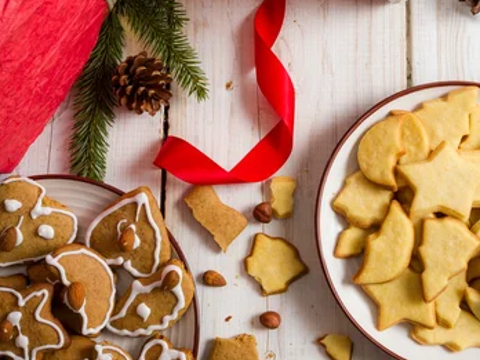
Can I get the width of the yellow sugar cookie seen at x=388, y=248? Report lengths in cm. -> 3.4 cm
